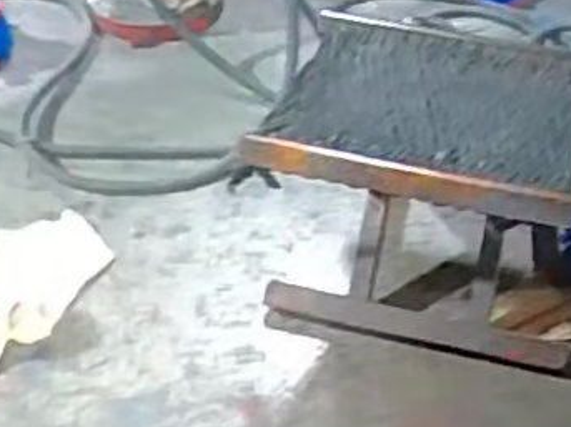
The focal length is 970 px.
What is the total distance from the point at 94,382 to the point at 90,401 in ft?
0.082

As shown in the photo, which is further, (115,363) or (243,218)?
(243,218)

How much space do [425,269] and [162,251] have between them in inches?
12.26

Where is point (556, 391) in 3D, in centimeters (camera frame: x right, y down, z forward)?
(27.7, 18.3, 96.3)

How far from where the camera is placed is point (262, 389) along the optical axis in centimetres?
102.1

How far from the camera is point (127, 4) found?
4.933 feet

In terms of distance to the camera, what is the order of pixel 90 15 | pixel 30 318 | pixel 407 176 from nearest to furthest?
pixel 407 176, pixel 30 318, pixel 90 15

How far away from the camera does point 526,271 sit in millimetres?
1087

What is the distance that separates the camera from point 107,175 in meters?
1.304

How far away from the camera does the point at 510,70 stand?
102.5 cm

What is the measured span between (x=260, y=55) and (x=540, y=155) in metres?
0.625

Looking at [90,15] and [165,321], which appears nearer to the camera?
[165,321]

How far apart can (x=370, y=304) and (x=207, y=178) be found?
0.315m

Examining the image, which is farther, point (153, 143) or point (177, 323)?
point (153, 143)

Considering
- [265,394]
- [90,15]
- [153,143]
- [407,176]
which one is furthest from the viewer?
[90,15]

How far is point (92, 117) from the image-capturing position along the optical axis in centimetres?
139.8

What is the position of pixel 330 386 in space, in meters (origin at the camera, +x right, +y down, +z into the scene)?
(0.048, 0.181, 1.018)

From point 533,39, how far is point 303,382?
715mm

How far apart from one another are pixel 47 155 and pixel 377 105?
531 mm

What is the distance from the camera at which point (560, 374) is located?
3.195 feet

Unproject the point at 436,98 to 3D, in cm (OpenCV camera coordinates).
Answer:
(15.8, -12.0, 100.1)

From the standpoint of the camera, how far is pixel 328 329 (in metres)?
1.074

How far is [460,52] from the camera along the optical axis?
1.057 m
